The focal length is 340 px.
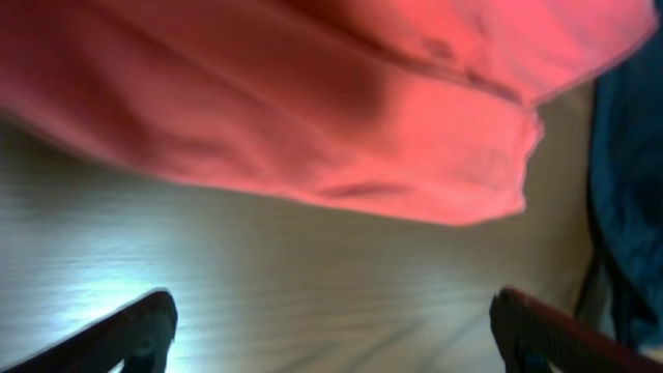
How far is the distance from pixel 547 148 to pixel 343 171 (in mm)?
216

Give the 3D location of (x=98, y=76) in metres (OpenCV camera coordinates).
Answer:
(-0.081, -0.038, 0.115)

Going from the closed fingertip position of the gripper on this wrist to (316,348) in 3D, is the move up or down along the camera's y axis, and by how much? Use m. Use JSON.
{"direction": "down", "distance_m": 0.062}

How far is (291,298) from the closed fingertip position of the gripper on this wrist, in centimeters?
9.3

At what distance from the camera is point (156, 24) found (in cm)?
12.0

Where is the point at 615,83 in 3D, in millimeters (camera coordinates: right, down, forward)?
(276, -102, 326)

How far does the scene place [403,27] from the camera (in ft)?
0.578

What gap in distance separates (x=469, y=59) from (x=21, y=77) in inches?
8.53

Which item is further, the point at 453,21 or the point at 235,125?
the point at 453,21

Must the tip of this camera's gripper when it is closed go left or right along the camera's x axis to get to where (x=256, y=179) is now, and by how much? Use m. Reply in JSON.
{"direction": "left", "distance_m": 0.034}

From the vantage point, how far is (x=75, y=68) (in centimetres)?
11.1

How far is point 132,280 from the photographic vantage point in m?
0.136

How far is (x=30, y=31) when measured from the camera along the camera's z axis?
0.339ft

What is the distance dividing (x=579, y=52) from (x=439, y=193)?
0.184 metres

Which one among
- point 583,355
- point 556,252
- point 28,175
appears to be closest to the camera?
point 583,355

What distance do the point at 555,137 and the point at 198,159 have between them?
29.8 centimetres

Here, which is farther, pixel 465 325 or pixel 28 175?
pixel 465 325

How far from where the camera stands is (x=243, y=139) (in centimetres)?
14.6

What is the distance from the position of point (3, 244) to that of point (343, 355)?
0.582ft

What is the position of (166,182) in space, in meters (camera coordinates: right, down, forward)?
(-0.067, -0.002, 0.134)

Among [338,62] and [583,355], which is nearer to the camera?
[583,355]

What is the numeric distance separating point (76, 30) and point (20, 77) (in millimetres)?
22

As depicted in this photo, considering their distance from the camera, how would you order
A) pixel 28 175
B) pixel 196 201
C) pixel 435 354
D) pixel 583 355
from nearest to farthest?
pixel 583 355 < pixel 28 175 < pixel 196 201 < pixel 435 354

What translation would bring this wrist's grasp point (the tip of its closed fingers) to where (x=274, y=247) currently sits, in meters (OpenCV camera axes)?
(-0.029, -0.004, 0.073)

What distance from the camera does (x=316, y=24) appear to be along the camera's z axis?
15.2cm

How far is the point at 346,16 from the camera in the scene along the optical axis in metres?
0.158

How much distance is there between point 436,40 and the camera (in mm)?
191
